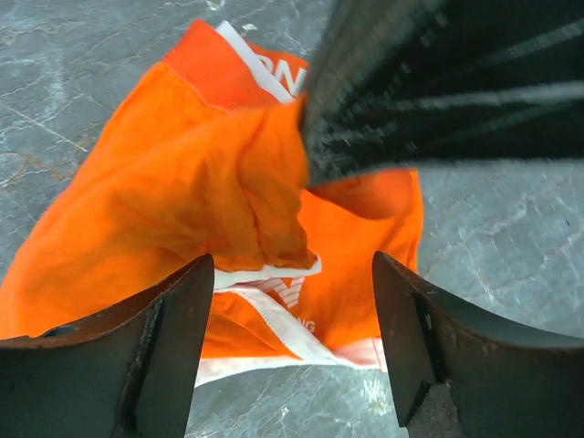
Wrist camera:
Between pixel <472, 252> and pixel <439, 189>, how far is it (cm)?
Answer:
approximately 4.7 cm
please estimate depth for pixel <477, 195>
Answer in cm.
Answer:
approximately 23.7 cm
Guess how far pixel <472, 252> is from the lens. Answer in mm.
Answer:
approximately 233 mm
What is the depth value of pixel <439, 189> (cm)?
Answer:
approximately 23.3 cm
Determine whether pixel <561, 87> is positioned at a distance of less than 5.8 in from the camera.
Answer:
yes
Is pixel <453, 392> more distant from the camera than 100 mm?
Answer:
no
